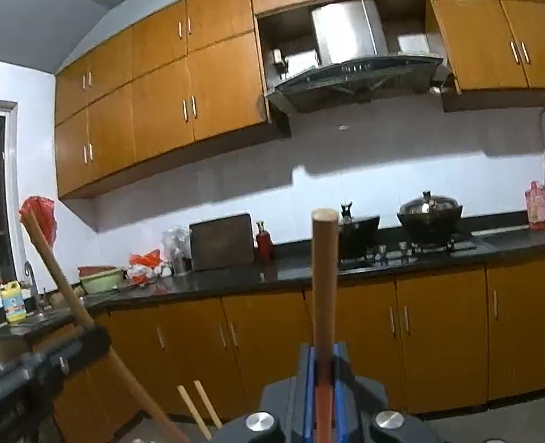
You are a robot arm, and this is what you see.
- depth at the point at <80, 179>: 2.08 meters
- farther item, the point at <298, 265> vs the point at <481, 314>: The point at <298, 265>
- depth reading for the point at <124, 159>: 1.95 meters
